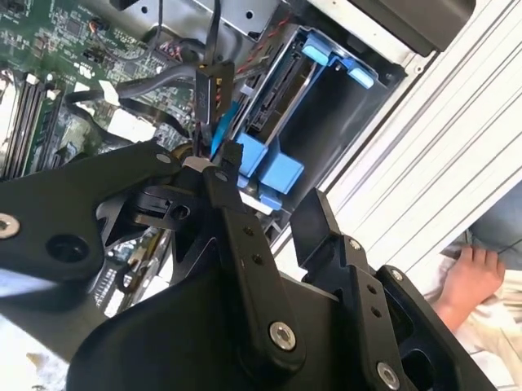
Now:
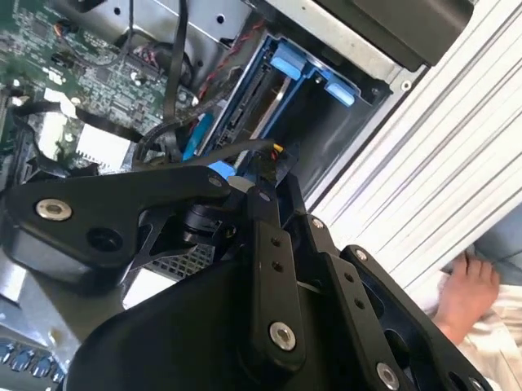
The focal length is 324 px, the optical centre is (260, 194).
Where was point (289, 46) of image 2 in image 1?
[317, 36]
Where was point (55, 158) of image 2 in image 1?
[82, 149]
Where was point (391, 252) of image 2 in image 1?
[396, 235]
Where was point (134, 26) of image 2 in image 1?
[162, 24]
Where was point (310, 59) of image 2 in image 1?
[334, 47]
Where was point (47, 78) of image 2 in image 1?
[78, 73]
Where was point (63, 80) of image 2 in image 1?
[92, 74]
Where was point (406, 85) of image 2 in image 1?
[419, 69]
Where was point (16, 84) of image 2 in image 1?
[49, 78]
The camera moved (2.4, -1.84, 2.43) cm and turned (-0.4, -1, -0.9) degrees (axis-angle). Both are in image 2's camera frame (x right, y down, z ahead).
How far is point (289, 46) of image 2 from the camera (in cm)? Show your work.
Match in image 1: (317, 36)
Lens distortion: small
Corrected for the turn = (317, 36) rotated by (0.4, 1, 0.9) degrees = (326, 34)
Shift in x = 326 - 289 = 37 px
Pixels from centre = 326 - 260 = 66 px
Depth = (focal length * move right - pixels from centre * move ahead) / shift = (324 * 2.4 - 66 * 2.43) / 37 = (777.6 - 160.38) / 37 = 617.22 / 37 = 16.7 cm
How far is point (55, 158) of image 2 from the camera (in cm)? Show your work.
Match in image 1: (82, 149)
Lens distortion: small
Corrected for the turn = (82, 149) rotated by (0.4, 1, 0.9) degrees = (90, 144)
Shift in x = 90 - 55 = 35 px
Pixels from centre = 90 - 260 = -170 px
Depth = (focal length * move right - pixels from centre * move ahead) / shift = (324 * 2.4 - (-170) * 2.43) / 35 = (777.6 - (-413.1)) / 35 = 1190.7 / 35 = 34.0 cm
